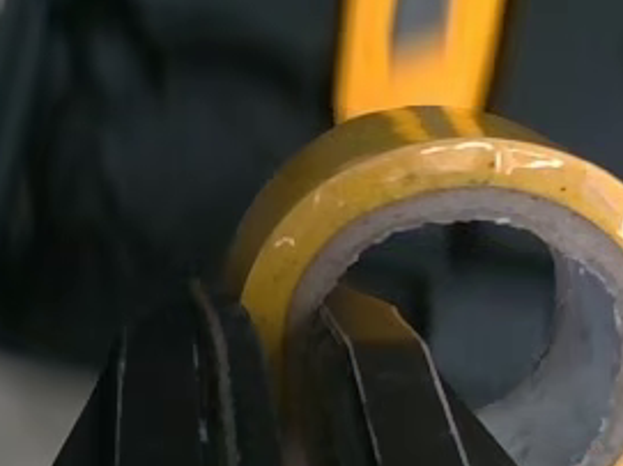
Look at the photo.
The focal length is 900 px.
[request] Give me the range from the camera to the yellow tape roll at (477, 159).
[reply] approximately 0.085m
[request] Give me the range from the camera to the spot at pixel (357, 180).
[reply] approximately 0.084m
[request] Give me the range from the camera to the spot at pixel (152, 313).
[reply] approximately 0.082m
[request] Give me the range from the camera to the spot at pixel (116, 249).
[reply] approximately 0.143m
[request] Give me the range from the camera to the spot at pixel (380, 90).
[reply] approximately 0.151m
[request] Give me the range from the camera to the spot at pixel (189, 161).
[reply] approximately 0.146m
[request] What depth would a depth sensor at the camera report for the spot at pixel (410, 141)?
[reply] approximately 0.085m
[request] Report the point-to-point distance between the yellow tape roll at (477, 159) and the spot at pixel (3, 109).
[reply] approximately 0.082m
